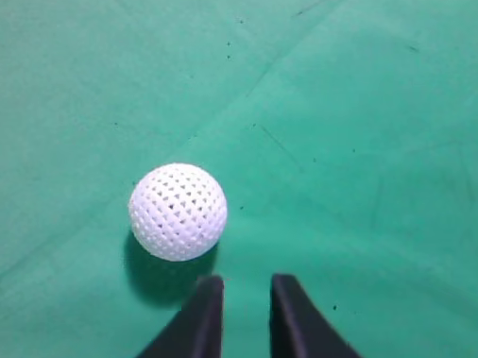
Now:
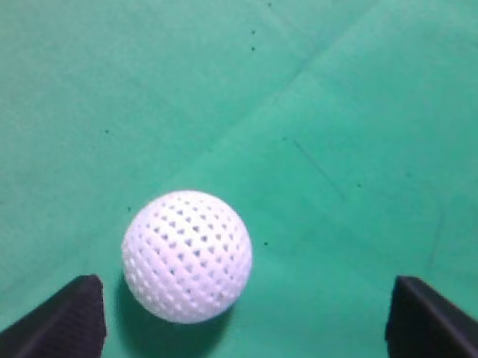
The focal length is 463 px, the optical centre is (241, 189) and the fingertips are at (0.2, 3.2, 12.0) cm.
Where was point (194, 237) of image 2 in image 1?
[181, 193]
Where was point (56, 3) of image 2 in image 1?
[76, 27]
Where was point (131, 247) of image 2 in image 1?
[135, 203]
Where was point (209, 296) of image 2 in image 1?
[192, 235]
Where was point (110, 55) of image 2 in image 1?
[118, 65]
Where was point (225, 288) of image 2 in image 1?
[204, 230]
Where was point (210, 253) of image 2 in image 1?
[193, 204]
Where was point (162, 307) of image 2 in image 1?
[158, 245]
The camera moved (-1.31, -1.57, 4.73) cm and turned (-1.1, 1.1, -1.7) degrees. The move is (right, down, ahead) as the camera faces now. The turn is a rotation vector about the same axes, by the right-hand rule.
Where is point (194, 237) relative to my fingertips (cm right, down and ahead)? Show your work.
In image 1: (181, 193)
Lens distortion: small
Corrected for the turn = (181, 193) rotated by (1.1, -1.1, 1.7) degrees = (172, 182)
Disparity in y = 182 - 237 = -55 px
Pixels from centre = 182 - 189 = -7 px
Depth = (focal length * move down - pixels from centre * move ahead) / disparity = (463 * (-1.57) - (-7) * 4.73) / (-55) = (-726.91 - (-33.11)) / (-55) = -693.8 / (-55) = 12.6 cm
Right of the camera = (x - centre x) * depth / focal length = (194 - 241) * 12.6 / 463 = -1.3 cm
Down from the camera = (y - centre y) * depth / focal length = (237 - 189) * 12.6 / 463 = 1.3 cm
Offset = (right, down, depth) - fingertips = (-1.3, 1.3, 12.6) - (0.2, 3.2, 12.0) = (-1.5, -1.9, 0.6) cm
If I closed now, would that point be between the fingertips? maybe
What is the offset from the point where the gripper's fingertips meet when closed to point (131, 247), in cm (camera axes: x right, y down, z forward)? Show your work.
In image 1: (135, 203)
Lens distortion: small
Corrected for the turn = (135, 203) rotated by (1.1, -1.1, 1.7) degrees = (125, 191)
Disparity in y = 191 - 247 = -56 px
Pixels from centre = 191 - 189 = 2 px
Depth = (focal length * move down - pixels from centre * move ahead) / disparity = (463 * (-1.57) - 2 * 4.73) / (-56) = (-726.91 - 9.46) / (-56) = -736.37 / (-56) = 13.1 cm
Right of the camera = (x - centre x) * depth / focal length = (131 - 241) * 13.1 / 463 = -3.1 cm
Down from the camera = (y - centre y) * depth / focal length = (247 - 189) * 13.1 / 463 = 1.6 cm
Offset = (right, down, depth) - fingertips = (-3.1, 1.6, 13.1) - (0.2, 3.2, 12.0) = (-3.3, -1.6, 1.1) cm
If I closed now, would that point be between the fingertips? no
